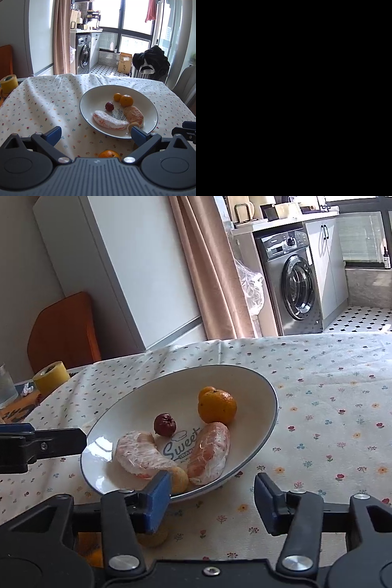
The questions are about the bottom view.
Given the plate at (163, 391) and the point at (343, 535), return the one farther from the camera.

The plate at (163, 391)

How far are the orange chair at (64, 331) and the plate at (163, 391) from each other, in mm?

997 mm

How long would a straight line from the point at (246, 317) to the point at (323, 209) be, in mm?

1668 mm

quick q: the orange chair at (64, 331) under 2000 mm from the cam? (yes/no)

Yes

